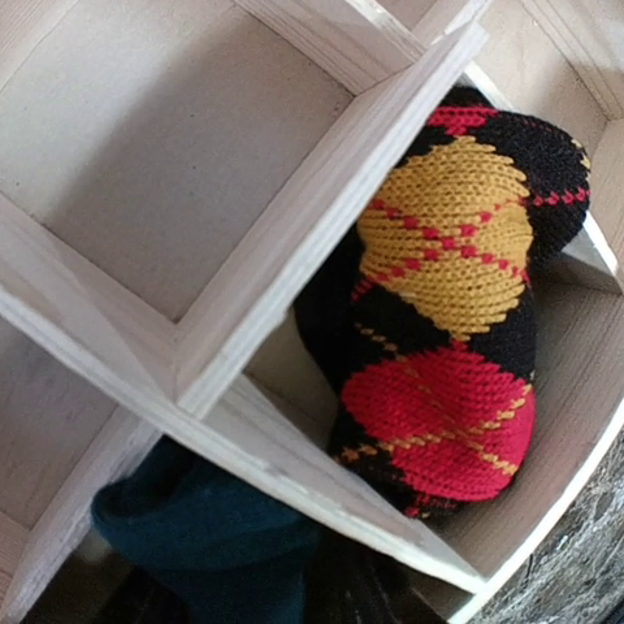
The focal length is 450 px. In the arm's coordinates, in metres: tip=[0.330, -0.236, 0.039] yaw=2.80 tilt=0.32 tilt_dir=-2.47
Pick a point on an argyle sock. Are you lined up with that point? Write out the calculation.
Argyle sock: at (485, 198)
Where the gripper would land: (262, 546)
Error right in the picture ≈ 0.035 m
Error up in the picture ≈ 0.073 m
Picture right, in the arm's axes = (cos(yaw), sin(yaw)) = (cos(2.80), sin(2.80)) = (-0.942, 0.335)
Picture up, in the arm's axes = (-sin(yaw), cos(yaw)) = (-0.335, -0.942)
Move = error right · picture right + error up · picture up = 0.035 · (-0.942, 0.335) + 0.073 · (-0.335, -0.942) = (-0.057, -0.057) m
Goal = tip + move = (0.330, -0.236) + (-0.057, -0.057) = (0.273, -0.293) m
Distance to move = √((-0.057)² + (-0.057)²) = 0.081 m
Lined up (within 0.02 m)? 0.081 ≥ 0.02, so no
